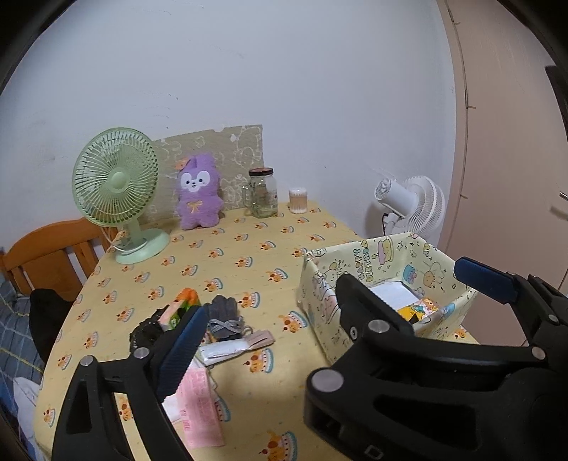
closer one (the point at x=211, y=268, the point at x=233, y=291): the point at x=233, y=291
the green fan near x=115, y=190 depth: 33.1 cm
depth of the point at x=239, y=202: 72.4 cm
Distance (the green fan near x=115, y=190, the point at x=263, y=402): 44.8 cm
